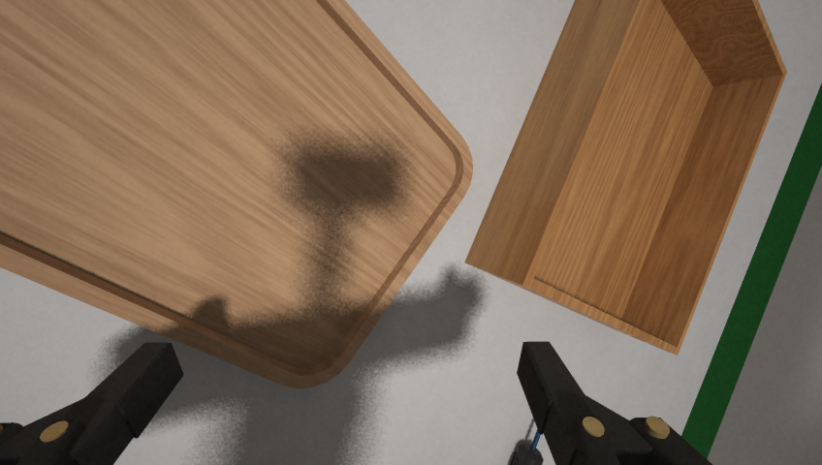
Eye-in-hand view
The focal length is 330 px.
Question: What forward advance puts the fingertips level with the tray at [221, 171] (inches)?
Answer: 2.3

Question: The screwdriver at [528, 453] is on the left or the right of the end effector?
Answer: right

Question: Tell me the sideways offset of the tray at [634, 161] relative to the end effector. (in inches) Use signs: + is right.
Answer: +8.1

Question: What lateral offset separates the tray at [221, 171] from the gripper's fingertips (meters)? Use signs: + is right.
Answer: -0.059

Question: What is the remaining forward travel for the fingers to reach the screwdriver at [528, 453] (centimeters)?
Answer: 7.4

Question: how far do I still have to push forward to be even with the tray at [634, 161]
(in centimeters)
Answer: 18.9

